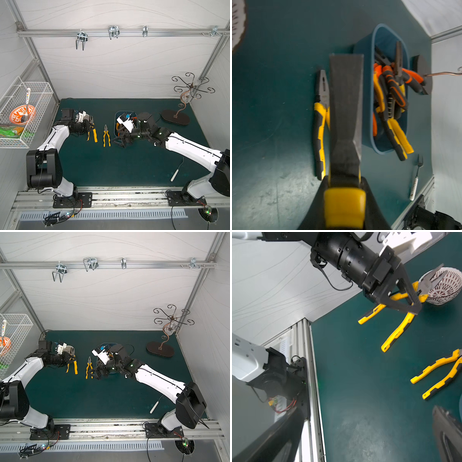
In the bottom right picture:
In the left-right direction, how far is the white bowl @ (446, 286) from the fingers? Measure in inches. 9.0 right
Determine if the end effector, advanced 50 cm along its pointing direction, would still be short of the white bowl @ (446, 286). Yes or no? no
